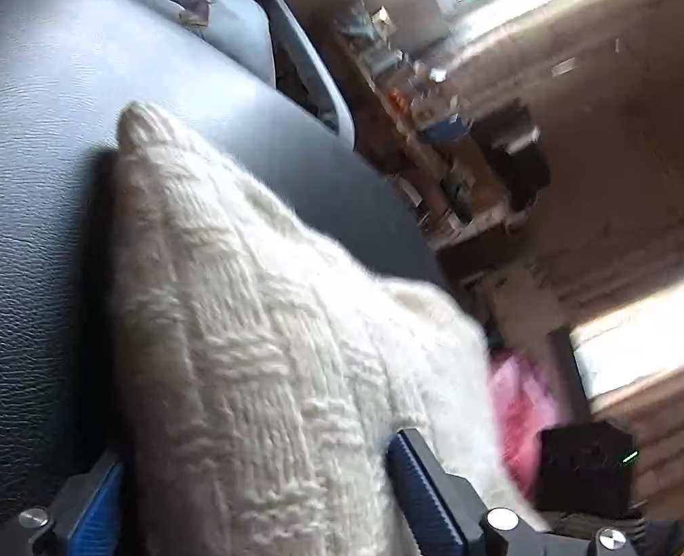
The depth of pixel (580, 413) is 7.9 ft.
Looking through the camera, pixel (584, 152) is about 8.2 ft away.
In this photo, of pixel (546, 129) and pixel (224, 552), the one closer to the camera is pixel (224, 552).
